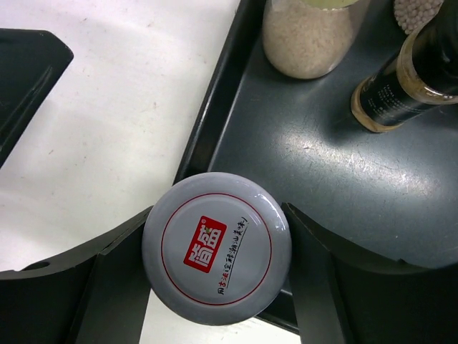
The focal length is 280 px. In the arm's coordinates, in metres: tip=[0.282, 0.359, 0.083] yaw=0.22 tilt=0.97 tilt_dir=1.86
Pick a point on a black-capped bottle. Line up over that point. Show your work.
Black-capped bottle: at (417, 82)
Spot straight below the gripper: (220, 211)
Offset right in the picture ~ 0.092 m
Offset up in the picture ~ 0.056 m
Picture right, in the arm's axes = (cos(yaw), sin(yaw)) = (cos(0.22), sin(0.22)) = (0.976, 0.218)
Picture up, in the arm's axes = (-sin(yaw), cos(yaw)) = (-0.218, 0.976)
Move = offset right * picture right + offset up * picture up = 0.092 * (0.976, 0.218) + 0.056 * (-0.218, 0.976) = (0.078, 0.075) m
Goal = tip + move = (0.282, 0.359) + (0.078, 0.075) = (0.360, 0.434) m
Distance to move = sqrt(0.078**2 + 0.075**2) = 0.108 m
Already lined up (within 0.02 m)? 0.108 >= 0.02, so no
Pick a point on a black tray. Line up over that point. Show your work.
Black tray: at (285, 132)
Spot straight below the gripper: (220, 211)
Offset right in the picture ~ 0.041 m
Offset up in the picture ~ 0.054 m
Picture right, in the arm's axes = (cos(yaw), sin(yaw)) = (cos(0.22), sin(0.22)) = (0.976, 0.218)
Picture up, in the arm's axes = (-sin(yaw), cos(yaw)) = (-0.218, 0.976)
Move = offset right * picture right + offset up * picture up = 0.041 * (0.976, 0.218) + 0.054 * (-0.218, 0.976) = (0.028, 0.062) m
Goal = tip + move = (0.282, 0.359) + (0.028, 0.062) = (0.310, 0.421) m
Distance to move = sqrt(0.028**2 + 0.062**2) = 0.068 m
Already lined up (within 0.02 m)? 0.068 >= 0.02, so no
